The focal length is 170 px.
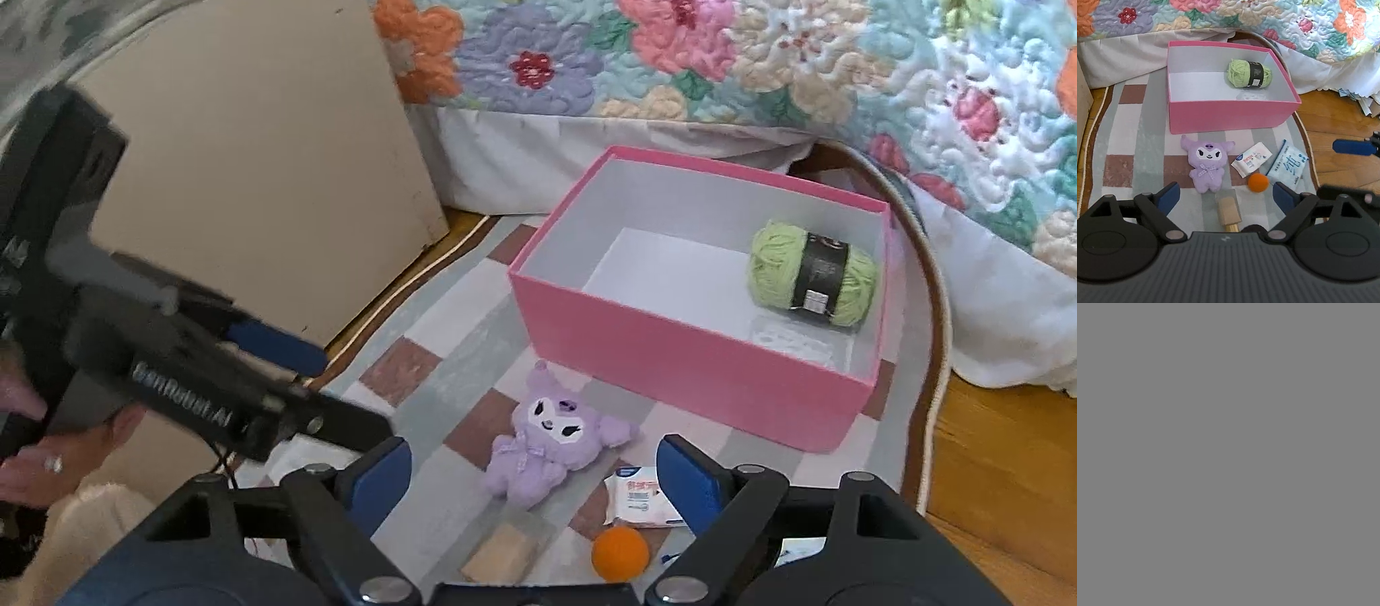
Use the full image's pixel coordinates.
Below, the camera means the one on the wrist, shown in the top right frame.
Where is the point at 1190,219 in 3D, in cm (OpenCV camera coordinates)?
(-6.7, 12.3, 29.3)

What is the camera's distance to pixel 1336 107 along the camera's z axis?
23.73 inches

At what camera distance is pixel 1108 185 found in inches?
10.60

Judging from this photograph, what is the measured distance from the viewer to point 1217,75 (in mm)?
460

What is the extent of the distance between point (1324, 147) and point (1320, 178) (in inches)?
4.44

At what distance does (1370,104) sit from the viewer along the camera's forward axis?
658mm

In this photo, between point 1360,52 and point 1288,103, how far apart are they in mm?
337

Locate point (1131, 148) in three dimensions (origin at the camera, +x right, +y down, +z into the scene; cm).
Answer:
(-19.6, -0.4, 31.4)

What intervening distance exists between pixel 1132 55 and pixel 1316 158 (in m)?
0.564

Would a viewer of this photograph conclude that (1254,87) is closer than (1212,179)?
No

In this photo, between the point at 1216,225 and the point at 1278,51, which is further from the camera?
the point at 1278,51

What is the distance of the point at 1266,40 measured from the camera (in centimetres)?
40.3

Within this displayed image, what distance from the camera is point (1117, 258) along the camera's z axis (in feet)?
0.141

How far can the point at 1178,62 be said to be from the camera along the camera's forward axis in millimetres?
395

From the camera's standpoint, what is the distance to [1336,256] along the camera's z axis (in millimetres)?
45

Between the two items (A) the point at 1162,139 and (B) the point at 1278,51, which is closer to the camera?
(A) the point at 1162,139

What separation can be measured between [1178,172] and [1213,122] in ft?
0.401
